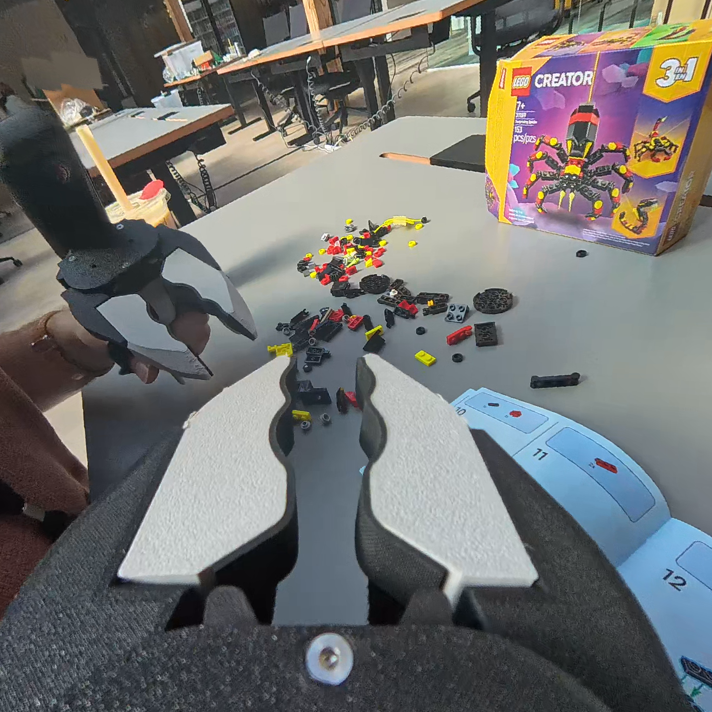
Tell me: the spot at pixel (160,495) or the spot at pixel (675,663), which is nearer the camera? spot at pixel (160,495)
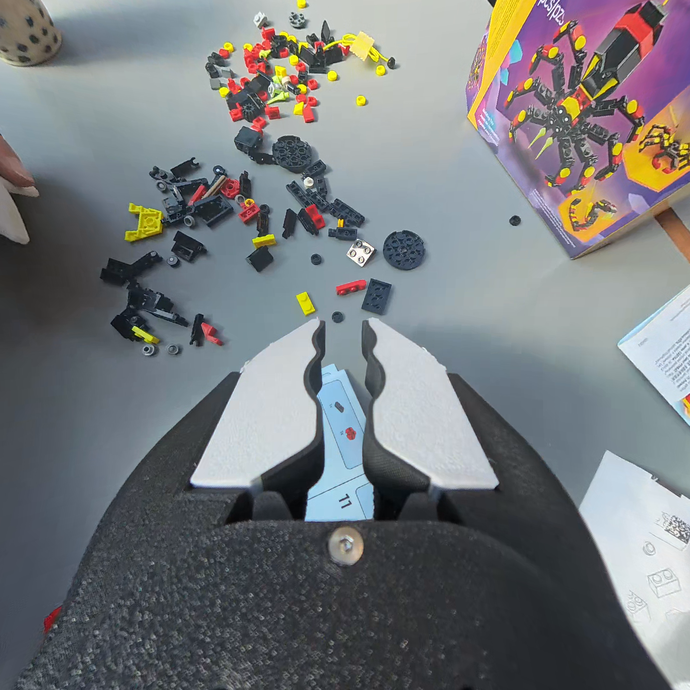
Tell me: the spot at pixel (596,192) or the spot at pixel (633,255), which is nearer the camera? spot at pixel (596,192)
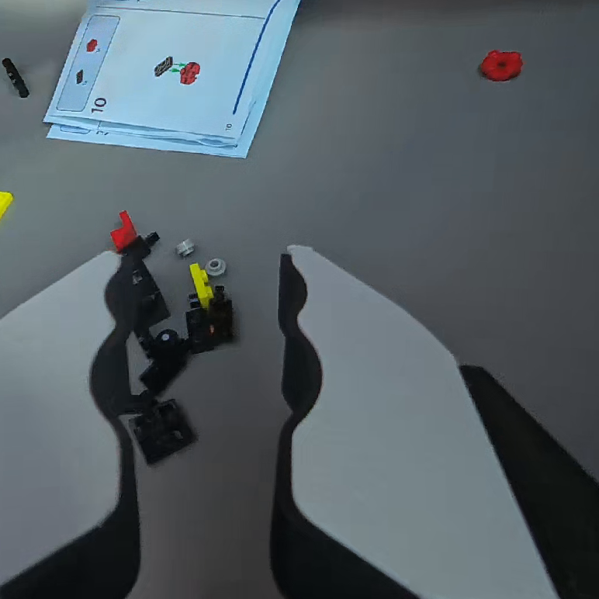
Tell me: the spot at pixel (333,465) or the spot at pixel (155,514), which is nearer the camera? spot at pixel (333,465)
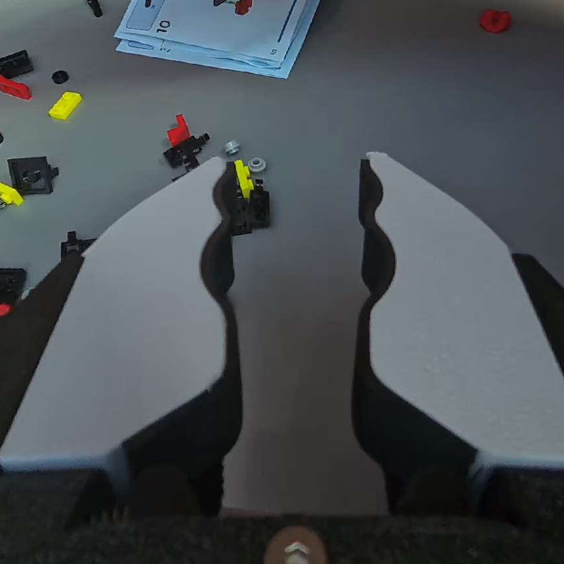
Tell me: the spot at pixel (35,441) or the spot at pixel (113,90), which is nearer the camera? spot at pixel (35,441)
